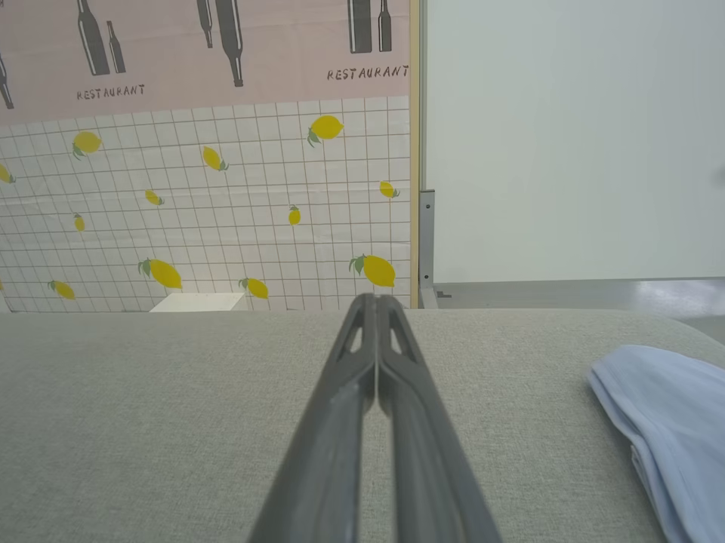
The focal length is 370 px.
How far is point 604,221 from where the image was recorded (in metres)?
1.04

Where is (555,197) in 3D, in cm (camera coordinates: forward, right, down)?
(102.8, 53.5, -20.6)

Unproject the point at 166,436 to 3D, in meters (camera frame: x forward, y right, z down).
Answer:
(0.284, -0.151, 0.127)

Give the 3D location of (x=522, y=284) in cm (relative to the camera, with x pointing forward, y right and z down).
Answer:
(115.7, 49.9, 4.1)

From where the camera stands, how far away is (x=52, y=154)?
0.91 m

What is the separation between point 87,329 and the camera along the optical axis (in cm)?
45.7

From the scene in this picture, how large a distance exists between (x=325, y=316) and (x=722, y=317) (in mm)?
1213

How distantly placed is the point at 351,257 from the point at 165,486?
74.3cm

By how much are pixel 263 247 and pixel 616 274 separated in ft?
3.37

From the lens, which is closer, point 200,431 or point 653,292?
point 200,431

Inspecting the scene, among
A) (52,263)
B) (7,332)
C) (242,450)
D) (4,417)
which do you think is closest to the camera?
(242,450)

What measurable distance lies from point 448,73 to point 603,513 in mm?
961

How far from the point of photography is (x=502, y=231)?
1.08 metres

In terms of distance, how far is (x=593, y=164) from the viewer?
98.6cm

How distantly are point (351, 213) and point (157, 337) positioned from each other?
0.57 m

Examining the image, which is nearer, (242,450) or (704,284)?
(242,450)

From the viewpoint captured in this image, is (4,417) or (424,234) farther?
(424,234)

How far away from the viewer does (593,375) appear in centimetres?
30.0

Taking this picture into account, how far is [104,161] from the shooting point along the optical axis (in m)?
0.91

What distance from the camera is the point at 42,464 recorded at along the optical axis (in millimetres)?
265

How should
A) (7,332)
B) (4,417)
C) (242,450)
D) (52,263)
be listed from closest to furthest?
(242,450), (4,417), (7,332), (52,263)

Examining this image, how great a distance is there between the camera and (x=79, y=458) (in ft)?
0.88

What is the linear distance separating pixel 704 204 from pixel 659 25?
0.49 m
